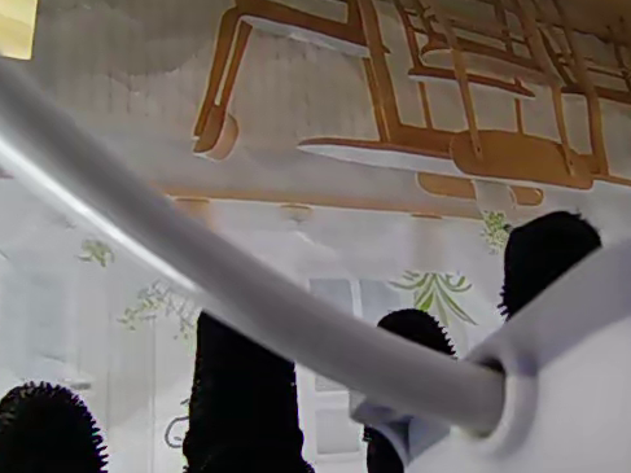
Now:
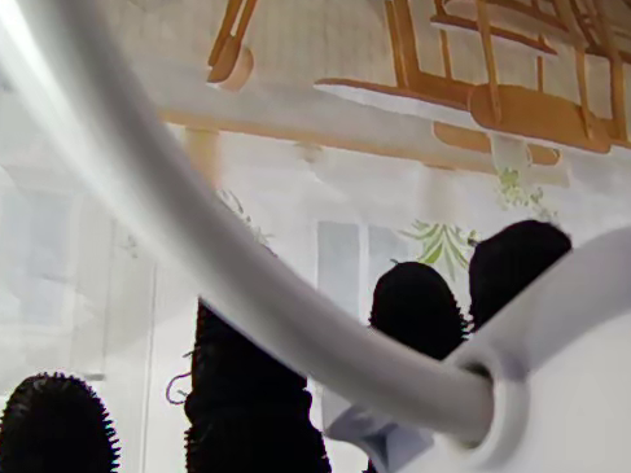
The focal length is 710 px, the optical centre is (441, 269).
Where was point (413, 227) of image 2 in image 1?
[404, 278]
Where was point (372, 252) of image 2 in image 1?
[365, 305]
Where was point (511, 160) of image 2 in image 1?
[495, 203]
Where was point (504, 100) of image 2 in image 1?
[485, 145]
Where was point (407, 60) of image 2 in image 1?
[388, 114]
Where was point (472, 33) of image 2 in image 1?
[450, 82]
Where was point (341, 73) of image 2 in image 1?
[324, 132]
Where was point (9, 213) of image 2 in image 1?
[8, 297]
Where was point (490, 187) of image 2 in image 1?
[476, 231]
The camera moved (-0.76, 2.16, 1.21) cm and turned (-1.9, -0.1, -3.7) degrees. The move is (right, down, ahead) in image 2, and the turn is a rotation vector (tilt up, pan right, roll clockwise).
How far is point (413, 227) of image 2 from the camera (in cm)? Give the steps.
Match in image 1: (404, 278)
Lens distortion: small
With the camera's turn undone = (404, 278) rotated by (1.9, 0.1, 3.7) degrees = (405, 252)
Parallax in y = 252 - 227 = 25 px
Pixels from centre = 252 - 269 = -17 px
Depth = (focal length × move down - pixels from centre × move ahead) / parallax = (710 × 2.16 - (-17) × 1.21) / 25 = (1533.6 - (-20.57)) / 25 = 1554.17 / 25 = 62.2 cm
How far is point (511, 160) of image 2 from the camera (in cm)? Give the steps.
Match in image 1: (495, 203)
Lens distortion: small
With the camera's turn undone = (495, 203) rotated by (1.9, 0.1, 3.7) degrees = (501, 183)
Parallax in y = 183 - 160 = 23 px
Pixels from centre = 183 - 269 = -86 px
Depth = (focal length × move down - pixels from centre × move ahead) / parallax = (710 × 2.16 - (-86) × 1.21) / 23 = (1533.6 - (-104.06)) / 23 = 1637.66 / 23 = 71.2 cm
